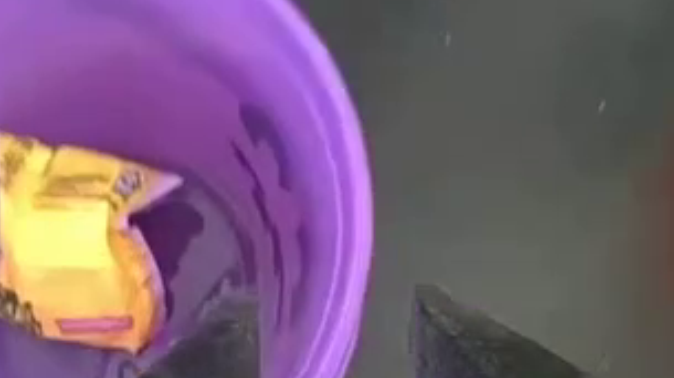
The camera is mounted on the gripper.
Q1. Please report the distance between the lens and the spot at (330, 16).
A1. That's 29.4 cm.

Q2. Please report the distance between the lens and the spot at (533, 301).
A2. That's 26.8 cm.

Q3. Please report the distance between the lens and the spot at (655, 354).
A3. That's 26.7 cm.

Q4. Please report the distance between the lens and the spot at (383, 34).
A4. That's 29.4 cm.

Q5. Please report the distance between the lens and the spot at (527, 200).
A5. That's 28.0 cm.

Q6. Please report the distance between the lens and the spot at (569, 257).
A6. That's 27.5 cm.

